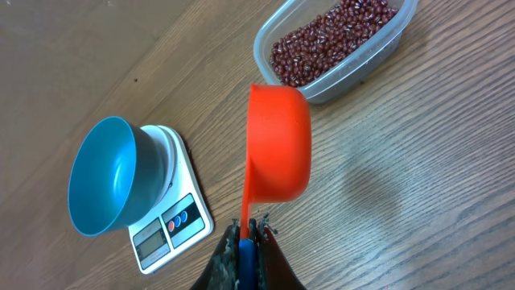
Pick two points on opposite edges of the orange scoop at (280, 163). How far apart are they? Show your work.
True size ≈ 2.5 cm
Edges: (246, 161), (309, 165)
Size in the image = √((309 - 246)² + (165 - 161)²) = 63 px
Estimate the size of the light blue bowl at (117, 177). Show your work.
True size ≈ 15.9 cm
Edges: (87, 235), (140, 129)
Size in the image = √((140 - 87)² + (235 - 129)²) = 119 px
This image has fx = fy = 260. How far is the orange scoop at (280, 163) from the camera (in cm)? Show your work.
Distance from the camera = focal length · true size / size in the image = 260 · 2.5 / 63 = 10.3 cm
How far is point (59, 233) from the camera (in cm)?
58.6
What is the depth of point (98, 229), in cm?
36.2
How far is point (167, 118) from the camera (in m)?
0.48
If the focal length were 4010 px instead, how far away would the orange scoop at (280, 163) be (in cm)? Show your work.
Distance from the camera = focal length · true size / size in the image = 4010 · 2.5 / 63 = 159.1 cm
